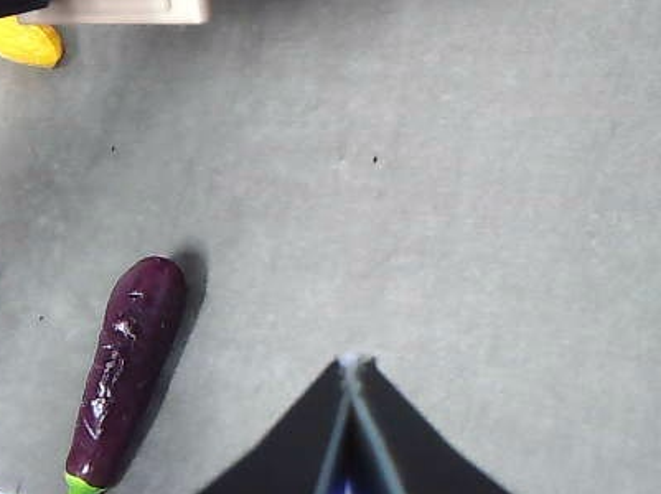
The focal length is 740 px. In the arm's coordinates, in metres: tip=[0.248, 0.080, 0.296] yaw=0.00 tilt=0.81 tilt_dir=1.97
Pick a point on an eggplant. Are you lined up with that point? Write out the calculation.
Eggplant: pixel (149, 297)
Going straight down, the gripper lands at: (560, 466)
Error right in the picture: about -0.241 m
Error up in the picture: about 0.101 m
Picture right, in the arm's axes = (cos(yaw), sin(yaw)) = (cos(0.00), sin(0.00)) = (1.000, 0.000)
Picture up, in the arm's axes = (-sin(yaw), cos(yaw)) = (0.000, 1.000)
Move = error right * picture right + error up * picture up = -0.241 * (1.000, 0.000) + 0.101 * (0.000, 1.000) = (-0.241, 0.101) m
Goal = tip + move = (0.248, 0.080) + (-0.241, 0.101) = (0.007, 0.181) m
Length of the move = sqrt((-0.241)^2 + 0.101^2) = 0.261 m
Lined up (within 0.02 m)? 0.261 >= 0.02, so no
